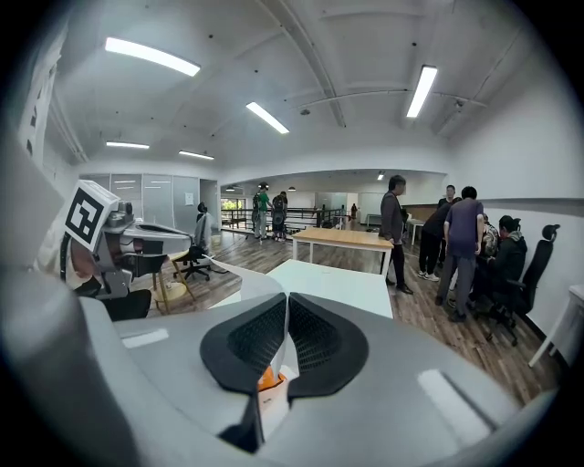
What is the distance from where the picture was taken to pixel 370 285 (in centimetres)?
54.6

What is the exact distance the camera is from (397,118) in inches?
78.91

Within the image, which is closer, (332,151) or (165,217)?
(332,151)

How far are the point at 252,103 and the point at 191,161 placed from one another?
3725 mm

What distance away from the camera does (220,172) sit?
4913mm

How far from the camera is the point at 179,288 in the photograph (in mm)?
1118

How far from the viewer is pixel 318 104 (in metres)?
2.21

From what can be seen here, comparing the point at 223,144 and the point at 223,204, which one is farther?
the point at 223,204

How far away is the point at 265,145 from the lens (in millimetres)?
3783

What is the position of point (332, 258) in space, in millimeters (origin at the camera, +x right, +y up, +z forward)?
(810, -625, 2584)

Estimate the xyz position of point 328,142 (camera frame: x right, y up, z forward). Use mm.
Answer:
(920, 2038, 2979)

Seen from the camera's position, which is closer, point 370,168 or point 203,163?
point 370,168

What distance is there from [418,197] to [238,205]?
6197 mm

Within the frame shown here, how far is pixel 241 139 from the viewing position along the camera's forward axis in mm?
3843

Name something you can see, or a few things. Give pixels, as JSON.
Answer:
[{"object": "tissue", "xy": [271, 403]}, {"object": "orange pack", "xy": [267, 378]}]

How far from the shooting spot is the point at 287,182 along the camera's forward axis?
516.1 centimetres

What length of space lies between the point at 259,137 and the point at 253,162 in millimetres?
832

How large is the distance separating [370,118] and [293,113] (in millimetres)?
1723
